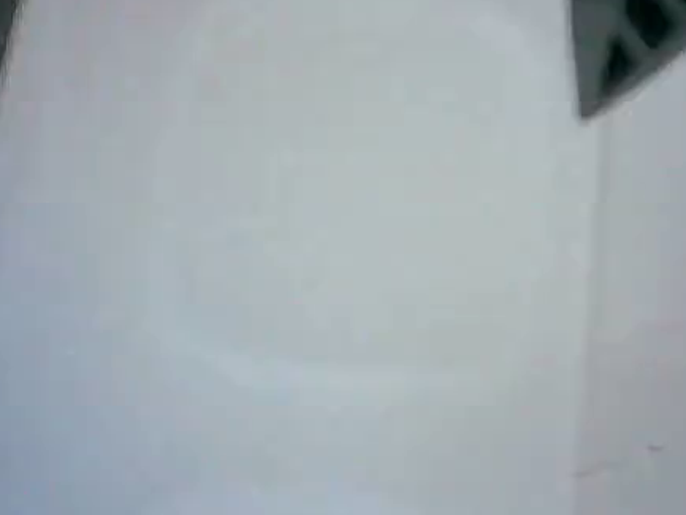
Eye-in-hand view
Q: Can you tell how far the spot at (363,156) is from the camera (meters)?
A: Approximately 0.203 meters.
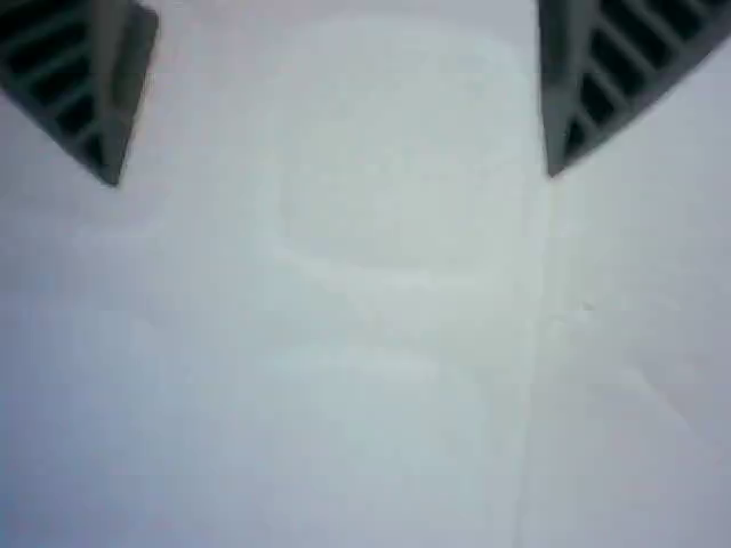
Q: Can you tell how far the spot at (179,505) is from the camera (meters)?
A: Approximately 0.219 meters.
